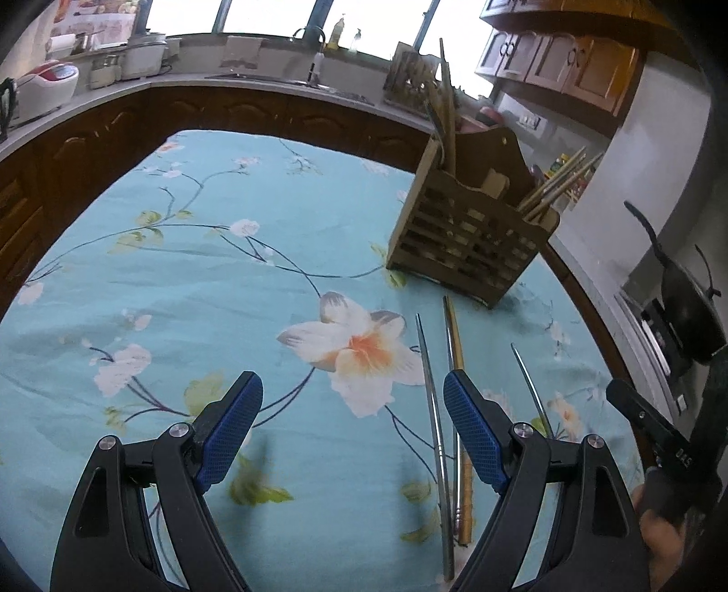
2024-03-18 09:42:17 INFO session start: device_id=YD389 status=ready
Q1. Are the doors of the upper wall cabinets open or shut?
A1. shut

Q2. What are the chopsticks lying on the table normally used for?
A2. They are used for picking up and eating food.

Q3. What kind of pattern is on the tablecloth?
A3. It has a pattern of pale flowers with branches and leaves on a light blue background.

Q4. Tell me the distance from the viewpoint to the spot at pixel [442, 321]. [mm] Roughly is fine. Write numbers in words.
A4. two hundred fifty-nine millimetres

Q5. How far into the scene is the spot at pixel [325, 470], counting from the camera? [mm] Roughly is fine. Write numbers in words.
A5. one hundred forty millimetres

Q6. From this vantage point, how far off is the spot at pixel [224, 492]? [mm] Roughly is fine. Write numbers in words.
A6. one hundred thirteen millimetres

Q7. Tell me how far into the scene the brass-coloured chopstick located at [455, 345] sits, measured from the camera. [mm] Roughly is fine. Write numbers in words.
A7. two hundred thirty-seven millimetres

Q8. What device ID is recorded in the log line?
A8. YD389

